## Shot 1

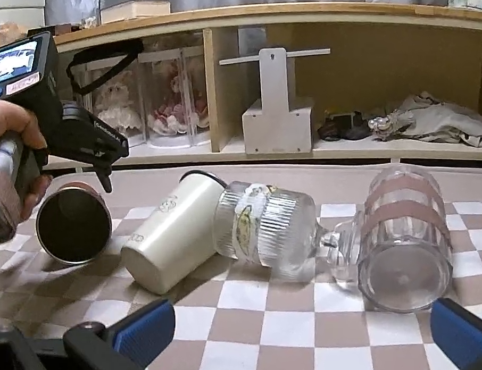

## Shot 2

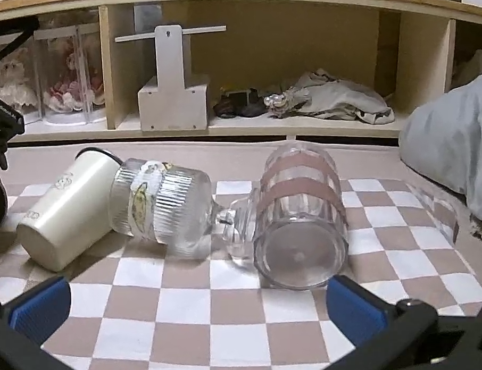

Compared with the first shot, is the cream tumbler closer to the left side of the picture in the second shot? yes
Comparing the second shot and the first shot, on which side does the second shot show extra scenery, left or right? right
